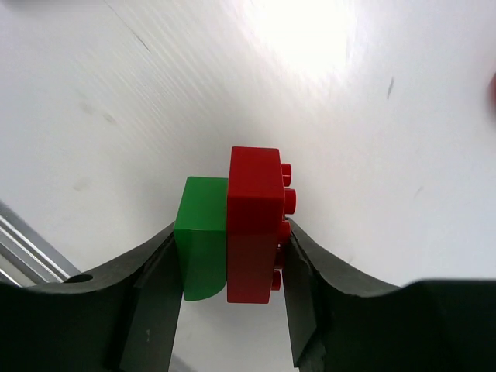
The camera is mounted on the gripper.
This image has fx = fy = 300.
Camera directions only: what left/right, up/down and forward/back move takes the red lego at 259,201 to the green brick at 200,236? In mm, please. Count right and down and forward as positive.
-22, 14, 10
Does the red lego at 259,201 measure narrower than 40 millimetres?
yes
Is the 30 millimetres finger gap wide enough to fit the green brick at 200,236?
yes
